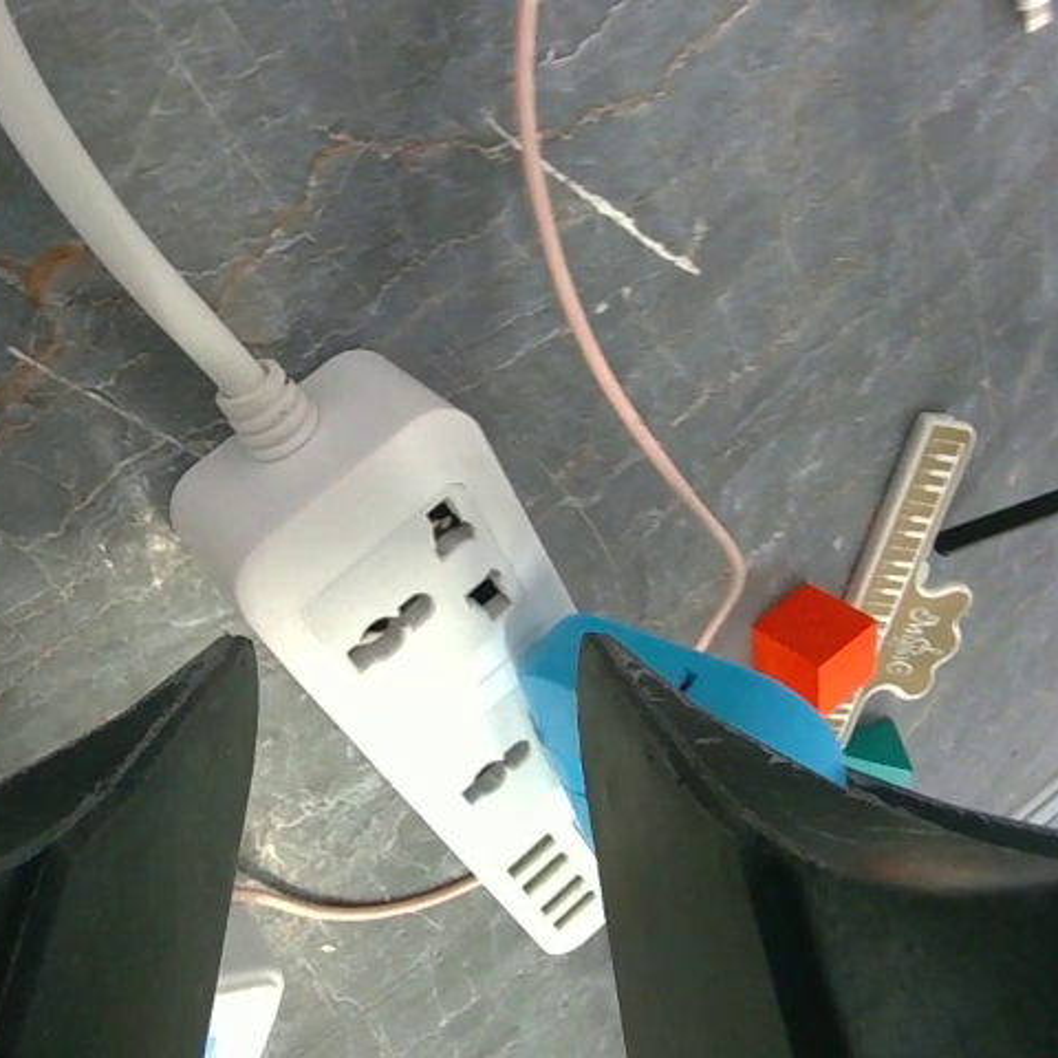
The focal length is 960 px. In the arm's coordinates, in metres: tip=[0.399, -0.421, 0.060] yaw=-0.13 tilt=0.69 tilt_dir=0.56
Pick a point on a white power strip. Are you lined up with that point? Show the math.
White power strip: at (360, 538)
Going straight down, the gripper lands at: (374, 618)
Gap right in the image ≈ -0.002 m
Gap up in the image ≈ 0.015 m
Image right, in the arm's axes = (cos(yaw), sin(yaw)) = (cos(-0.13), sin(-0.13)) = (0.992, -0.130)
Image up, in the arm's axes = (-sin(yaw), cos(yaw)) = (0.130, 0.992)
Move = gap right × image right + gap up × image up = -0.002 × (0.992, -0.130) + 0.015 × (0.130, 0.992) = (0.000, 0.015) m
New position = tip + move = (0.399, -0.421) + (0.000, 0.015) = (0.399, -0.406) m
Length of the move = √(0.000² + 0.015²) = 0.015 m
Lined up (within 0.02 m)? 0.015 < 0.02, so yes
